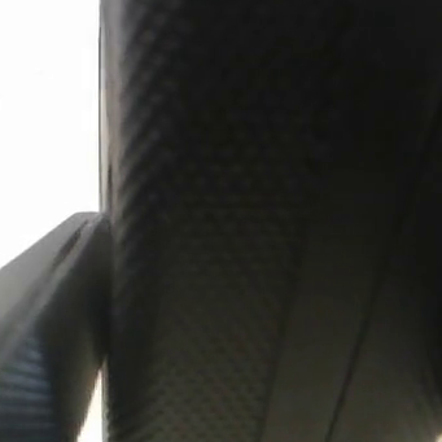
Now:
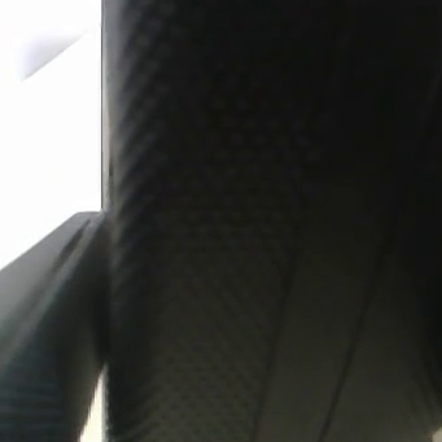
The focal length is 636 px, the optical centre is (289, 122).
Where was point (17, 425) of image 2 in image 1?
on the gripper
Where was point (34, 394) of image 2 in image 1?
on the gripper
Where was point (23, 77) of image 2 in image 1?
hidden
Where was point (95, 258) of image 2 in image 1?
on the gripper
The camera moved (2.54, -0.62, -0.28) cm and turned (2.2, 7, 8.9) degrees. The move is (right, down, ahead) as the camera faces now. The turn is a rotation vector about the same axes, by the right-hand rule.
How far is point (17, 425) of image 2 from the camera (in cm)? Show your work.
In image 1: it moves with the camera, so can't triangulate
Depth by eye ≈ 7.6 cm
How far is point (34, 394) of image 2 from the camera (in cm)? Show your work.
In image 1: it moves with the camera, so can't triangulate
Depth by eye ≈ 8.1 cm
